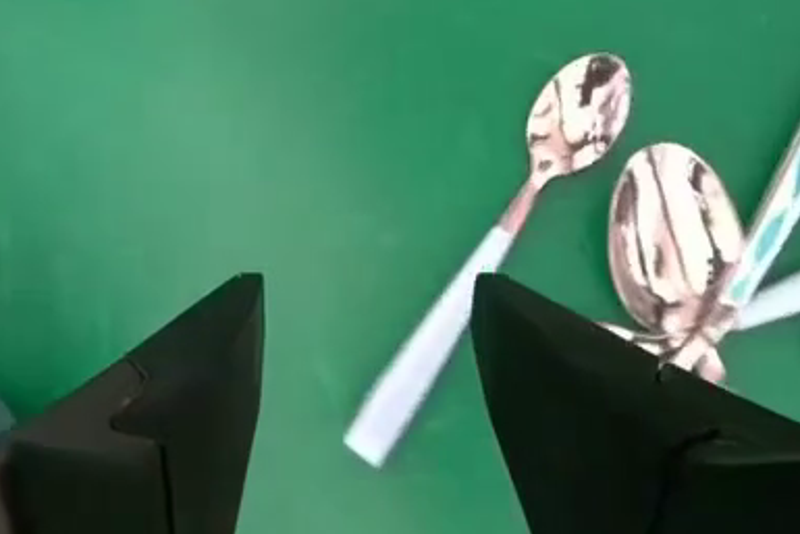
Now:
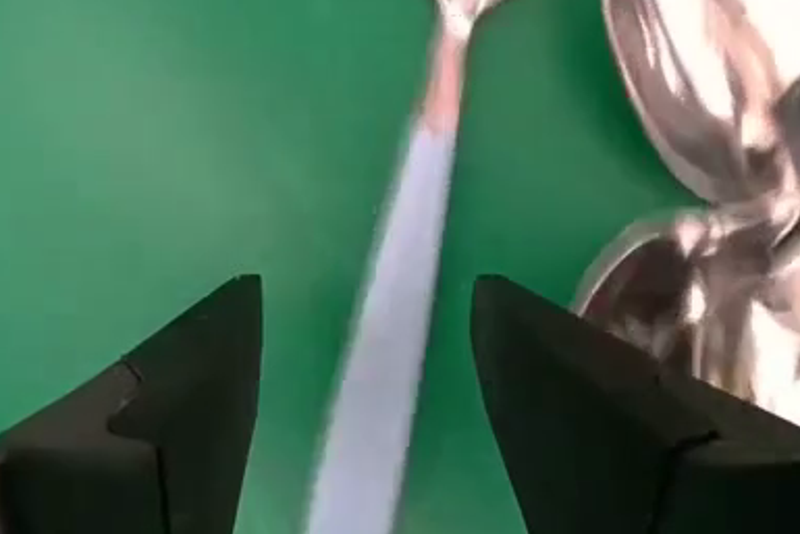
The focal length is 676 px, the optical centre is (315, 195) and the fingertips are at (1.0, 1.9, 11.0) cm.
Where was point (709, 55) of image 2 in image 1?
[657, 250]
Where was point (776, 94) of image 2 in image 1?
[685, 279]
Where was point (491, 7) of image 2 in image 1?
[557, 176]
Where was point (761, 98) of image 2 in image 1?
[677, 279]
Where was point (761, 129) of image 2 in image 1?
[671, 294]
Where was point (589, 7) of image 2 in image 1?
[608, 201]
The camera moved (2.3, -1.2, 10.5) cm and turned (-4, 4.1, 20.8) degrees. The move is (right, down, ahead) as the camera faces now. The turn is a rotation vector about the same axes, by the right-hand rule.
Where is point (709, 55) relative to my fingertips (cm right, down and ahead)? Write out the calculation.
Same point in image 1: (657, 250)
Lens distortion: small
Without the rotation = (657, 250) rotated by (4, -4.1, -20.8) degrees = (589, 90)
Disparity in x = 589 - 709 = -120 px
Pixels from centre = 589 - 315 = 274 px
Depth = (focal length * move right - pixels from centre * move ahead) / disparity = (676 * 2.3 - 274 * 10.5) / (-120) = (1554.8 - 2877) / (-120) = -1322.2 / (-120) = 11.0 cm
Right of the camera = (x - centre x) * depth / focal length = (709 - 315) * 11.0 / 676 = 6.4 cm
Down from the camera = (y - centre y) * depth / focal length = (55 - 195) * 11.0 / 676 = -2.3 cm
Offset = (right, down, depth) - fingertips = (6.4, -2.3, 11.0) - (1.0, 1.9, 11.0) = (5.4, -4.2, 0.0) cm
Between the fingers? no
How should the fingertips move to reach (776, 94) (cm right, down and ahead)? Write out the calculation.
Same point in image 1: (685, 279)
Lens distortion: small
Without the rotation = (685, 279) rotated by (4, -4.1, -20.8) degrees = (623, 107)
Disparity in x = 623 - 776 = -153 px
Pixels from centre = 623 - 315 = 308 px
Depth = (focal length * move right - pixels from centre * move ahead) / disparity = (676 * 2.3 - 308 * 10.5) / (-153) = (1554.8 - 3234) / (-153) = -1679.2 / (-153) = 11.0 cm
Right of the camera = (x - centre x) * depth / focal length = (776 - 315) * 11.0 / 676 = 7.5 cm
Down from the camera = (y - centre y) * depth / focal length = (94 - 195) * 11.0 / 676 = -1.6 cm
Offset = (right, down, depth) - fingertips = (7.5, -1.6, 11.0) - (1.0, 1.9, 11.0) = (6.5, -3.5, 0.0) cm
Between the fingers? no
